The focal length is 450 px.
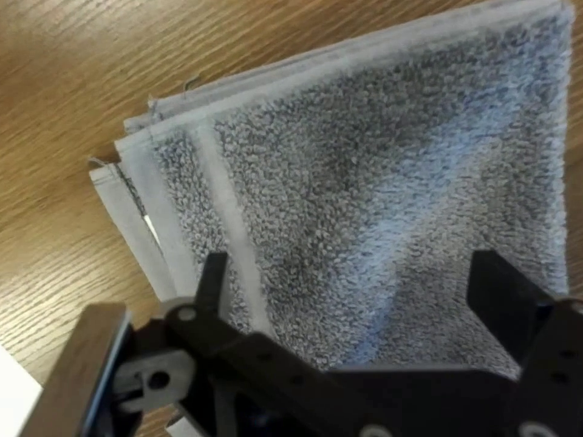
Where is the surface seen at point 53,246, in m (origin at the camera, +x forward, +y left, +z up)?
(0.208, 0.113, -0.013)

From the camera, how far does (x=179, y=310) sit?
11.7 cm

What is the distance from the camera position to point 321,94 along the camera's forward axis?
0.579 feet

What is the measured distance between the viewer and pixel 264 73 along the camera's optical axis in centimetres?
17.6

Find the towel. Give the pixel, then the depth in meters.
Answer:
[324,163], 0.185 meters

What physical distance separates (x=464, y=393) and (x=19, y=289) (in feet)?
0.69

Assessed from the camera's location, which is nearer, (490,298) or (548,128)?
(490,298)

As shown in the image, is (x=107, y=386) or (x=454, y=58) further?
(x=454, y=58)

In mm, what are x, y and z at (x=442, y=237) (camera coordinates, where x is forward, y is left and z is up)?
(198, -66, -8)

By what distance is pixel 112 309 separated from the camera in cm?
11.4

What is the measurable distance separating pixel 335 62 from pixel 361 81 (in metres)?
0.01

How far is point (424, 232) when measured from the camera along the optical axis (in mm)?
197

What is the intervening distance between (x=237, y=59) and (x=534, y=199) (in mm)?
138

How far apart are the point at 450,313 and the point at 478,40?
11.9 centimetres

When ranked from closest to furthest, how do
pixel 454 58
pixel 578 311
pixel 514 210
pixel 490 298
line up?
pixel 578 311 → pixel 490 298 → pixel 454 58 → pixel 514 210

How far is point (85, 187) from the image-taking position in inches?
7.76

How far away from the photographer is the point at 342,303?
0.21 m

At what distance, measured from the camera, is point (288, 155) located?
0.18 meters
